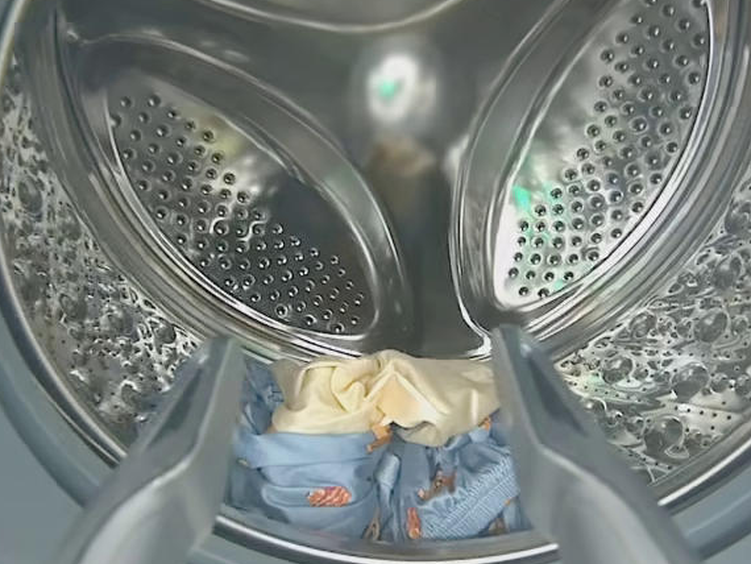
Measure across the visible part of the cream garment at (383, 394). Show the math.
True size ≈ 4.5 cm
Opposite edges: (380, 435), (388, 351)
Size in the image = √((388 - 380)² + (435 - 351)²) = 84 px
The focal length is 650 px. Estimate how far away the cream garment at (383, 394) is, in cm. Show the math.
Depth = focal length × true size / size in the image = 650 × 4.5 / 84 = 34.8 cm
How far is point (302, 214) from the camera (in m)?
0.50
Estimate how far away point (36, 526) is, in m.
0.19
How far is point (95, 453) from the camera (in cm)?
24.0
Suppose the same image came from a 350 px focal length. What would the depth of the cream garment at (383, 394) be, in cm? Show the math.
Depth = focal length × true size / size in the image = 350 × 4.5 / 84 = 18.8 cm
